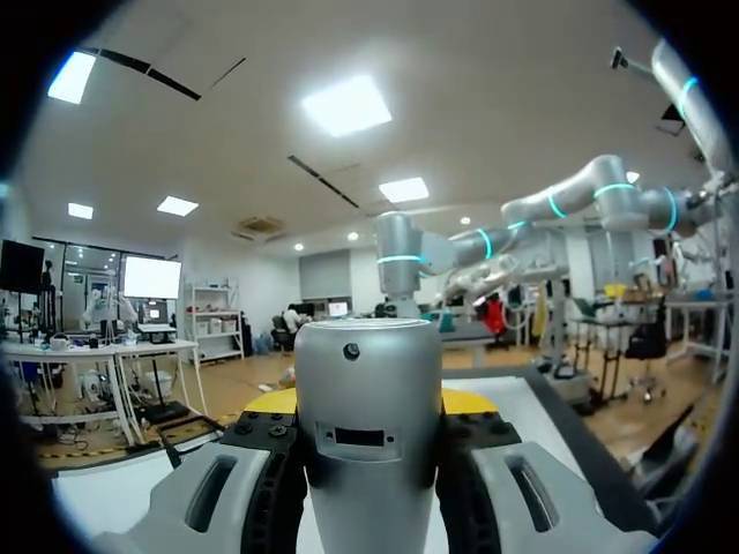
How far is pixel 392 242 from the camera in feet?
1.794

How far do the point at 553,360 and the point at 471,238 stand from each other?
1.946 metres

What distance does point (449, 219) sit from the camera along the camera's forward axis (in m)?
4.415

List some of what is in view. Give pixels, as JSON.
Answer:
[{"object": "probe", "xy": [366, 462]}]

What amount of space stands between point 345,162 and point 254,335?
423.1cm

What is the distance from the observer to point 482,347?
1478mm

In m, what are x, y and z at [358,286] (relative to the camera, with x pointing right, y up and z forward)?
(-0.365, -0.037, 5.353)

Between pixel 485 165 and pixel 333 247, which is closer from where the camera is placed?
pixel 485 165

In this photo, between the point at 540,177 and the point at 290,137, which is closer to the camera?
the point at 290,137

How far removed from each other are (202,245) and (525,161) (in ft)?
18.907

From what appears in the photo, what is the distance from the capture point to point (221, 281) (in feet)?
14.517

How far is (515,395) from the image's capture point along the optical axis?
1.547 feet

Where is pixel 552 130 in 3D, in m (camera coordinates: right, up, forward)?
(1.881, 1.639, 1.688)

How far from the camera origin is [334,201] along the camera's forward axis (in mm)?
3586

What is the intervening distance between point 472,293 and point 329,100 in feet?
6.118

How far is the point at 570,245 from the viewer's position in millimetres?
4079

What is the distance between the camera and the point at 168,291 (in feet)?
5.484

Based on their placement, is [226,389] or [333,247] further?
[333,247]
